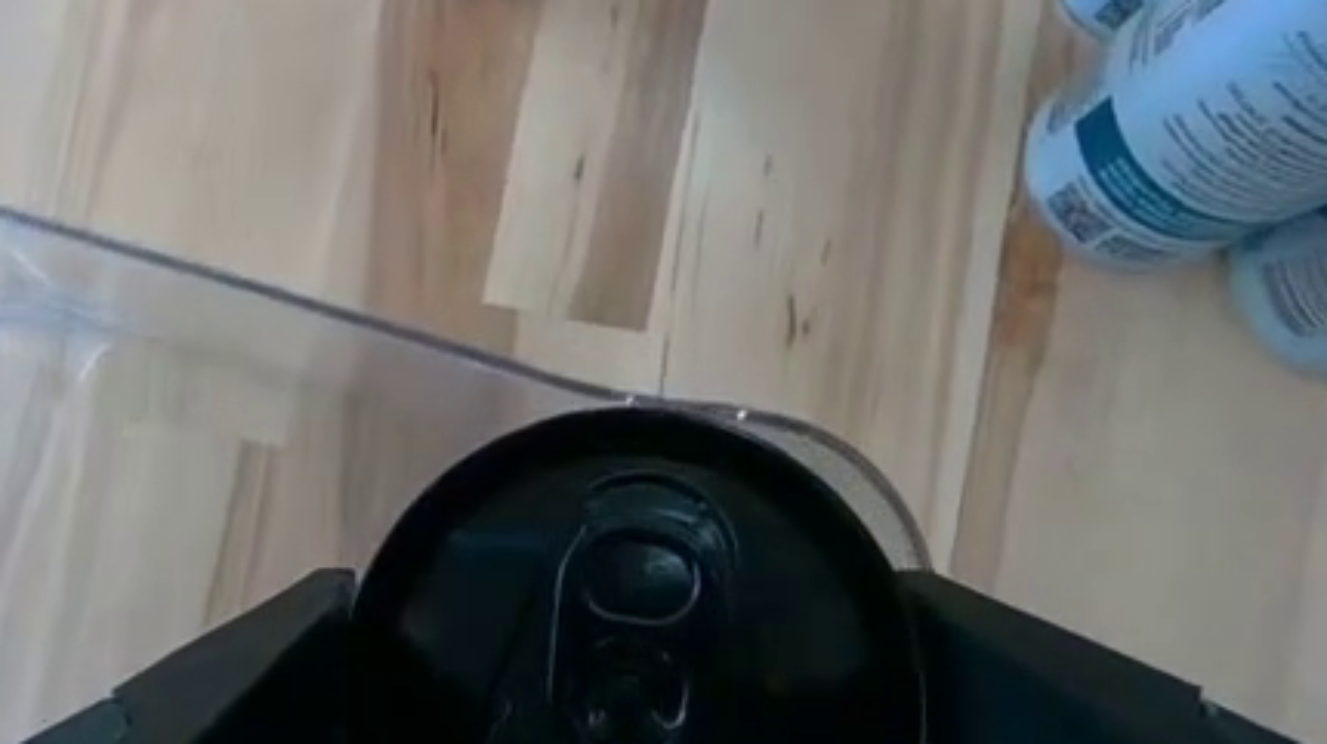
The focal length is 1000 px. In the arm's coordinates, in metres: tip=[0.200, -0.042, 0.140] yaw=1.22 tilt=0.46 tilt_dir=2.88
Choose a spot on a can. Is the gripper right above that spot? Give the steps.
Can: pixel (1319, 63)
Where the gripper would land: (639, 620)
Error right in the picture: about 0.115 m
Error up in the picture: about 0.088 m
Picture right, in the arm's axes = (cos(yaw), sin(yaw)) = (cos(1.22), sin(1.22)) = (0.344, 0.939)
Picture up, in the arm's axes = (-sin(yaw), cos(yaw)) = (-0.939, 0.344)
Move = error right * picture right + error up * picture up = 0.115 * (0.344, 0.939) + 0.088 * (-0.939, 0.344) = (-0.043, 0.138) m
Target = tip + move = (0.200, -0.042) + (-0.043, 0.138) = (0.157, 0.096) m
Distance to move = sqrt((-0.043)^2 + 0.138^2) = 0.145 m
Lined up (within 0.02 m)? 0.145 >= 0.02, so no
